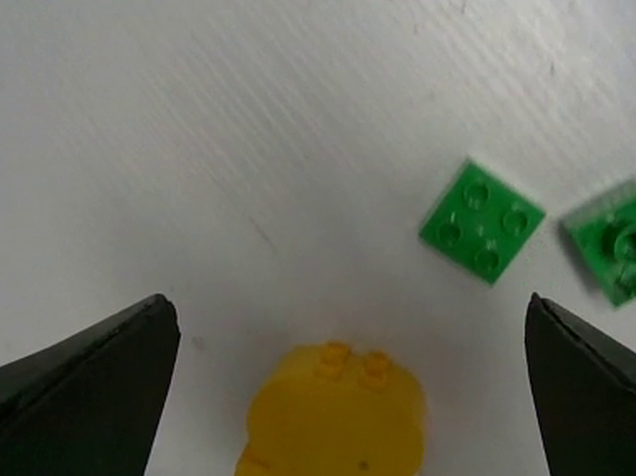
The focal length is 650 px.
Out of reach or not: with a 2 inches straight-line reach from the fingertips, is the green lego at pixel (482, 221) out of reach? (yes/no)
yes

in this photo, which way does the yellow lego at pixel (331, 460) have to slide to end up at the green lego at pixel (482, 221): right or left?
right

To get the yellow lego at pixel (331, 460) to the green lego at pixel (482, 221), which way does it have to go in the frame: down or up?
up

